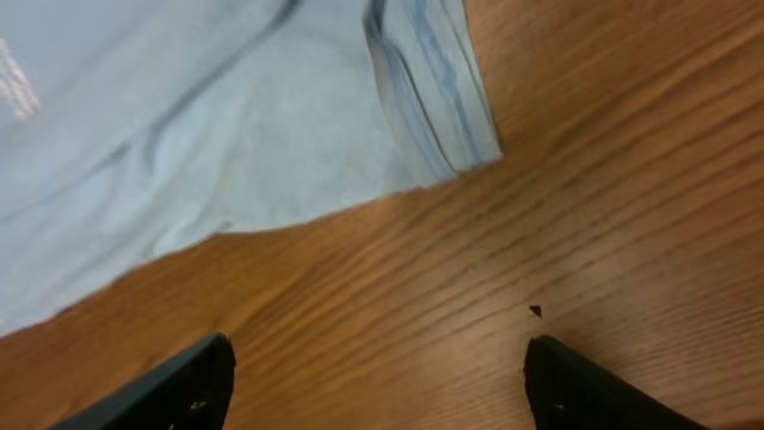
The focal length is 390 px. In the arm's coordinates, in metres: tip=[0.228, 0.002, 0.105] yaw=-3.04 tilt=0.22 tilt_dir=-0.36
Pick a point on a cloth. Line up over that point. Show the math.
Cloth: pixel (208, 117)
Where the gripper would land: (422, 210)
Offset right in the image ≈ -0.117 m
Offset up in the image ≈ 0.045 m
Image right, in the arm's axes = (cos(yaw), sin(yaw)) = (cos(-3.04), sin(-3.04)) = (-0.995, -0.101)
Image up, in the arm's axes = (-sin(yaw), cos(yaw)) = (0.101, -0.995)
Move = offset right × image right + offset up × image up = -0.117 × (-0.995, -0.101) + 0.045 × (0.101, -0.995) = (0.121, -0.033) m
Target = tip + move = (0.228, 0.002) + (0.121, -0.033) = (0.349, -0.031) m
Length of the move = √(0.121² + (-0.033)²) = 0.125 m
Already lined up (within 0.02 m)? 0.125 ≥ 0.02, so no
